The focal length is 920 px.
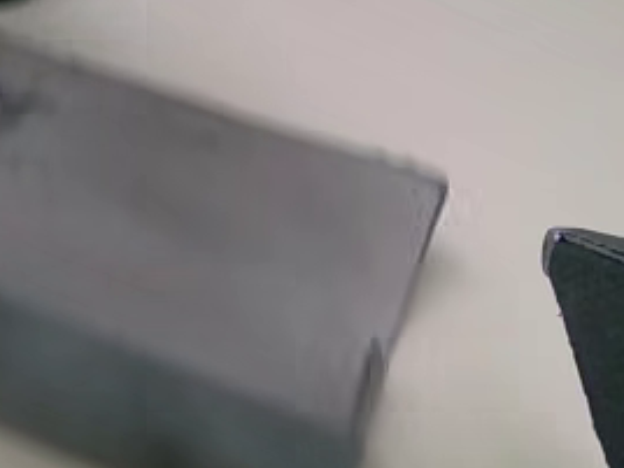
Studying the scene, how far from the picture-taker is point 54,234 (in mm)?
265

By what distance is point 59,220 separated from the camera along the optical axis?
271 mm

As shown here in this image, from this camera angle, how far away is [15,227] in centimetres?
26.5

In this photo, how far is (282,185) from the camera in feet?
0.93

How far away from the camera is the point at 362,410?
0.23m

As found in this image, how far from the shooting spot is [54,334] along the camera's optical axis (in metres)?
0.20

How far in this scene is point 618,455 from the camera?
95 mm

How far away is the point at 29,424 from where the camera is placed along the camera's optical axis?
0.696 ft

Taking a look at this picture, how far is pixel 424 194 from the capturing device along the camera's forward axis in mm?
275

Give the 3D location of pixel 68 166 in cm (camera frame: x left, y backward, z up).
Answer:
(7.7, -28.5, 2.2)
